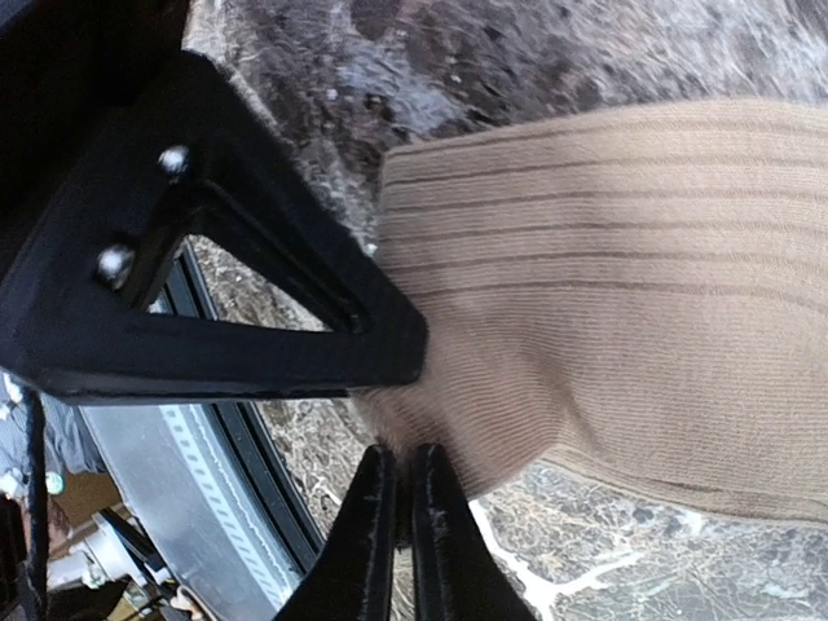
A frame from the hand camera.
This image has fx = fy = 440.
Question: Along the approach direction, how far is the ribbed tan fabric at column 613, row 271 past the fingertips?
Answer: About 2cm

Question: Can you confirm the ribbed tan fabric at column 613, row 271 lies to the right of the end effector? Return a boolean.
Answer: True

